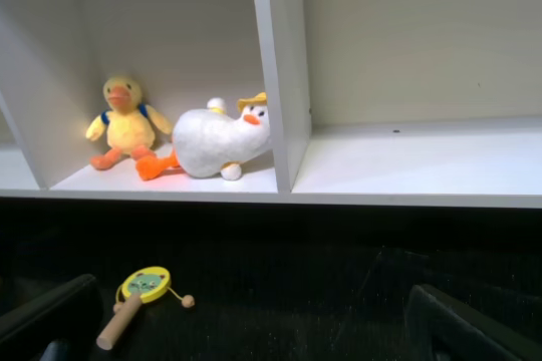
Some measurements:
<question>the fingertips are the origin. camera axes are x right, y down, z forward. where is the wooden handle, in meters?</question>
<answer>(-0.131, 0.104, 0.188)</answer>
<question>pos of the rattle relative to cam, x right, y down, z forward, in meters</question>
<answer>(-0.119, 0.108, 0.345)</answer>
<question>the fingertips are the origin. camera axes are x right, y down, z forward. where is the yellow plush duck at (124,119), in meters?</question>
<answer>(-0.186, -0.120, 0.357)</answer>
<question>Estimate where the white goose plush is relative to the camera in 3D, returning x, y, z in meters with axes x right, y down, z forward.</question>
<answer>(-0.042, -0.044, 0.347)</answer>
